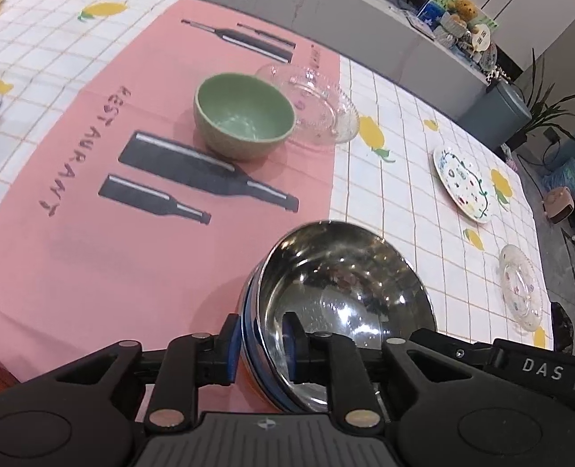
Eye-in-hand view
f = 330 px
Q1. At which pixel can you see a green bowl, and how far away, in cm?
A1. (244,112), 32.3 centimetres

Q2. How far from the camera would you say the point at (522,119) is? (Unit: cm) Number only.
A2. 123.0

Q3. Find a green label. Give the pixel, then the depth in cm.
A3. Not found

